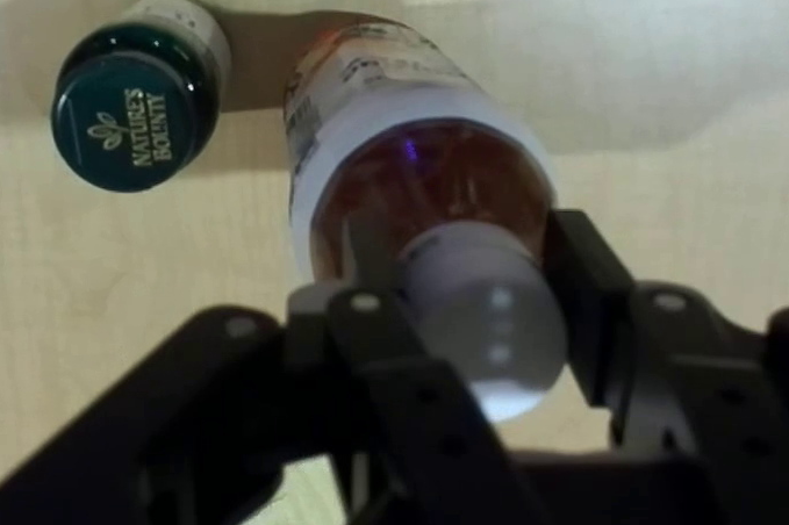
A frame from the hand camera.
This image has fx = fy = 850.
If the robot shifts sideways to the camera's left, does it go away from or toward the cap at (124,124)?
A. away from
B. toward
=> B.
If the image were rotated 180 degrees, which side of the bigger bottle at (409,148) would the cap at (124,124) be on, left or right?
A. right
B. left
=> A.
